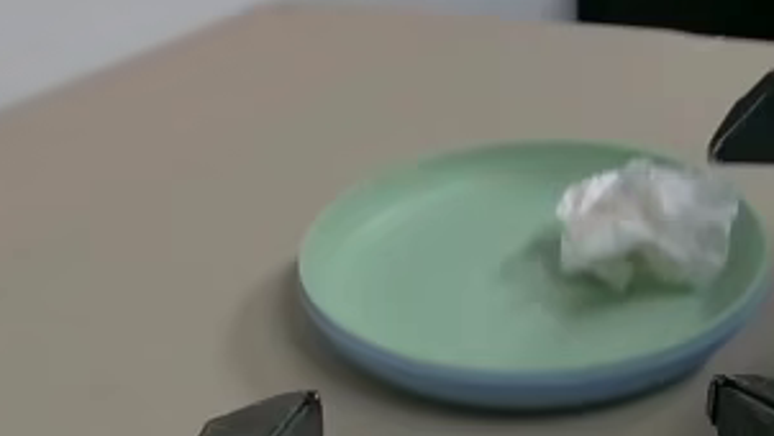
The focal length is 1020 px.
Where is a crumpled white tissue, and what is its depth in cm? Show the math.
Location: (647, 219)
Edge pixels: (559, 224), (734, 224)
Size in the image = 734 − 559 = 175 px
True size ≈ 6.5 cm
Distance = focal length × true size ÷ size in the image = 1020 × 6.5 ÷ 175 = 37.9 cm
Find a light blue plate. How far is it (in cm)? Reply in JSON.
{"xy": [498, 385], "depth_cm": 35.1}
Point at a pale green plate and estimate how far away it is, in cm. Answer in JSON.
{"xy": [444, 252], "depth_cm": 46.9}
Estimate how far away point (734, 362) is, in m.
0.39
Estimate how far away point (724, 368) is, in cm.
38.6
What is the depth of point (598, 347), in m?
0.40
